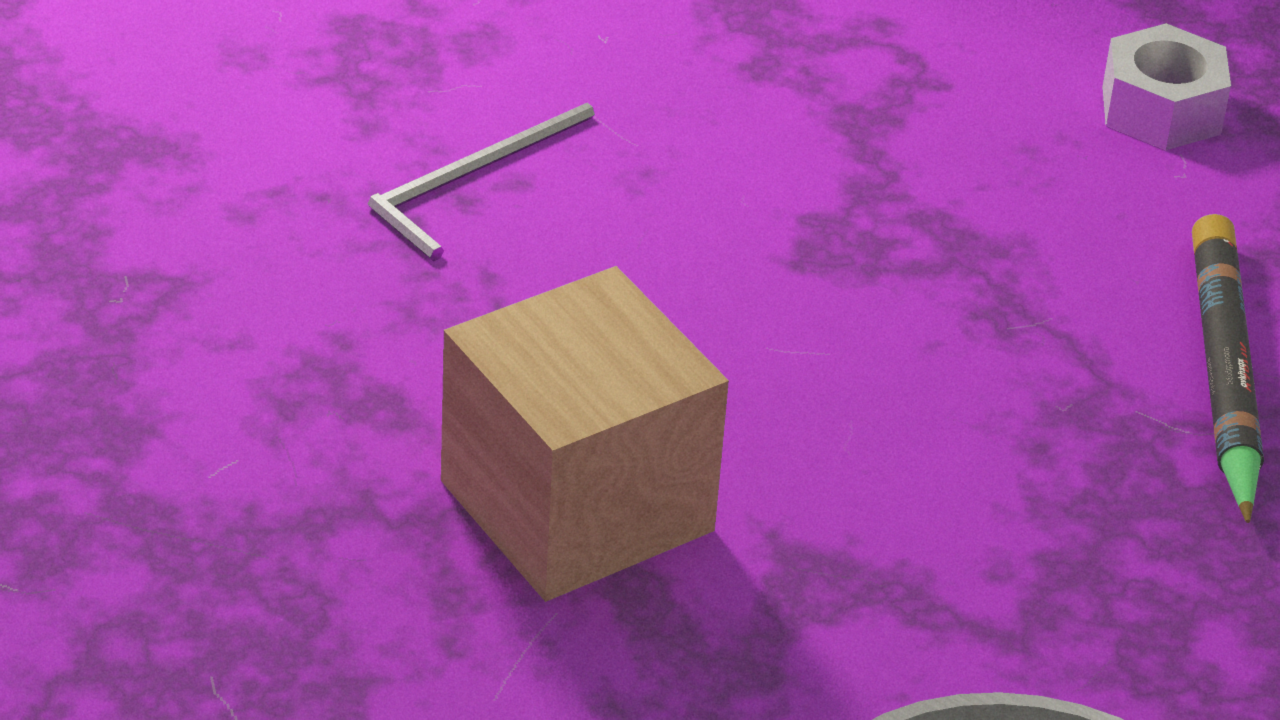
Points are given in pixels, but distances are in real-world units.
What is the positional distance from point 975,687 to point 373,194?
0.747 ft

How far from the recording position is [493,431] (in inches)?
30.89

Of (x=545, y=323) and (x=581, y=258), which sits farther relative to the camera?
(x=581, y=258)

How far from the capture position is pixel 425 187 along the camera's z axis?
0.903 m

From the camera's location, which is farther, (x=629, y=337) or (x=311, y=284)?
(x=311, y=284)

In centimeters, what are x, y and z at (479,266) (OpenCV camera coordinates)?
(-4.2, -2.4, 88.3)

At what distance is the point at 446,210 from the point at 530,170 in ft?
0.095

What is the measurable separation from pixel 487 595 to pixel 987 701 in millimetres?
176

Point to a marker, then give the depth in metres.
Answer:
(1228, 357), 0.854 metres

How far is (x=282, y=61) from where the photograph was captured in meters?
0.947

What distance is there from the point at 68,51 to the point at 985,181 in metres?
0.257

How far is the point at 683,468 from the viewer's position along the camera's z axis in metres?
0.791

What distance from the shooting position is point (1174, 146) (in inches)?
36.91

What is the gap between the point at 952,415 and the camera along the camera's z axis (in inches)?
33.42

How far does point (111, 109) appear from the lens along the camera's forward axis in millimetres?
926

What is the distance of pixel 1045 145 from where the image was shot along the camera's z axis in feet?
3.071

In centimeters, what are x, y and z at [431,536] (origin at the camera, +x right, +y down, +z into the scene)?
(-4.9, 4.2, 80.6)

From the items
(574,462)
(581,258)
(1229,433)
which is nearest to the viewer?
(574,462)

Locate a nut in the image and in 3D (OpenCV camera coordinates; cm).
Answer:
(1166,86), at (14.4, -7.5, 93.1)
